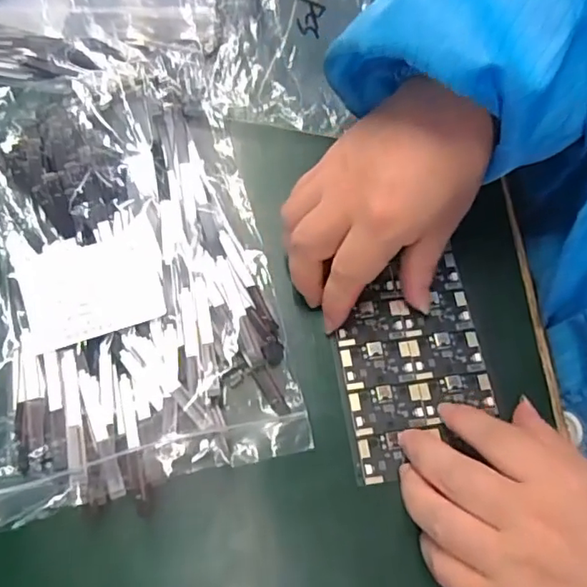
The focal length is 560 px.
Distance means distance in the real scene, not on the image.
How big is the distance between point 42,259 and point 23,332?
1.59 inches

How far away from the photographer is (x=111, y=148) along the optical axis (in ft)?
0.98

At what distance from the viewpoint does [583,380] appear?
0.28 meters

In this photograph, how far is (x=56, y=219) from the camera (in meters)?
0.30

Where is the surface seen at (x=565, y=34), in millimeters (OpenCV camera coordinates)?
(110, -105, 225)

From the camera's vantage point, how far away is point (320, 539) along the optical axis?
26.7 centimetres

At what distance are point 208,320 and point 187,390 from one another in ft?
0.12

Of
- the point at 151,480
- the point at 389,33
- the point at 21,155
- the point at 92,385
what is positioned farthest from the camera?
the point at 21,155

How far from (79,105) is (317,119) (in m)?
0.14

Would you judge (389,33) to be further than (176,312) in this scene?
No

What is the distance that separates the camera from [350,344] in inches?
11.66

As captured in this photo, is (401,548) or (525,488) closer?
(525,488)

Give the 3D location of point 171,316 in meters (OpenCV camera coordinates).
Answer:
(-0.063, 0.012, 0.288)

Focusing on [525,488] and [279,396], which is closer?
[525,488]

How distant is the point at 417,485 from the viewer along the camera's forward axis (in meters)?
0.25

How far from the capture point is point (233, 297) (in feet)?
0.97

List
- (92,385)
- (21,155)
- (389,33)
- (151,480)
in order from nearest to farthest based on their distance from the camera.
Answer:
1. (389,33)
2. (151,480)
3. (92,385)
4. (21,155)

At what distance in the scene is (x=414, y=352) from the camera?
0.30 metres

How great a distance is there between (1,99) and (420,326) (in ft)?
0.89

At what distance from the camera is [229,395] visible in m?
0.28

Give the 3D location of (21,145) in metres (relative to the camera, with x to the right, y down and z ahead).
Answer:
(-0.156, -0.085, 0.310)

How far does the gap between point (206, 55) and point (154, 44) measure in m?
0.03

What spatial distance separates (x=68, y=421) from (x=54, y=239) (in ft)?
0.33
